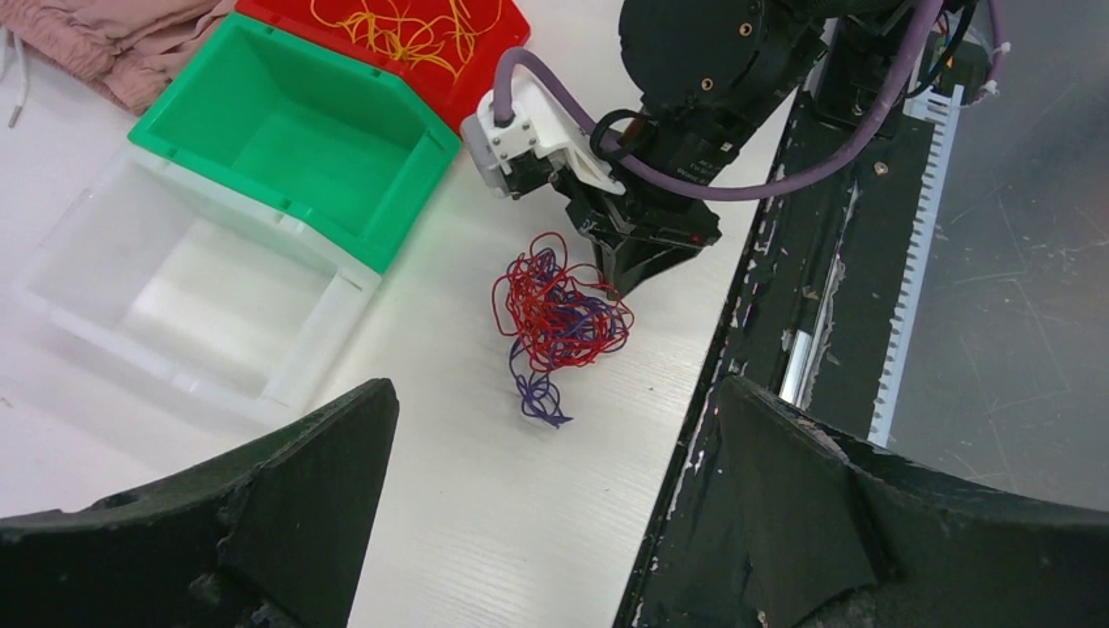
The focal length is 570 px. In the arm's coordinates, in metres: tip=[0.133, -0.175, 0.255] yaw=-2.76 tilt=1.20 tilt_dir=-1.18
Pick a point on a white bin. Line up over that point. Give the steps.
White bin: pixel (174, 271)
Going straight down, the gripper lands at: (566, 455)
Gap right in the image ~ -0.294 m
Gap up in the image ~ 0.135 m
Image right, in the arm's axes = (cos(yaw), sin(yaw)) = (cos(-2.76), sin(-2.76)) = (-0.928, -0.372)
Image up, in the arm's axes = (-sin(yaw), cos(yaw)) = (0.372, -0.928)
Move = gap right * image right + gap up * image up = -0.294 * (-0.928, -0.372) + 0.135 * (0.372, -0.928) = (0.323, -0.016) m
New position = tip + move = (0.133, -0.175) + (0.323, -0.016) = (0.456, -0.191) m
Distance to move = sqrt(0.323**2 + (-0.016)**2) = 0.323 m
Already lined up (within 0.02 m)? 0.323 >= 0.02, so no
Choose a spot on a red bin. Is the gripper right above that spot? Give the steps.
Red bin: pixel (451, 94)
Going straight down, the gripper lands at: (566, 455)
Gap right in the image ~ -0.084 m
Gap up in the image ~ 0.259 m
Image right, in the arm's axes = (cos(yaw), sin(yaw)) = (cos(-2.76), sin(-2.76)) = (-0.928, -0.372)
Image up, in the arm's axes = (-sin(yaw), cos(yaw)) = (0.372, -0.928)
Move = gap right * image right + gap up * image up = -0.084 * (-0.928, -0.372) + 0.259 * (0.372, -0.928) = (0.174, -0.209) m
New position = tip + move = (0.133, -0.175) + (0.174, -0.209) = (0.307, -0.384) m
Distance to move = sqrt(0.174**2 + (-0.209)**2) = 0.272 m
Lined up (within 0.02 m)? 0.272 >= 0.02, so no
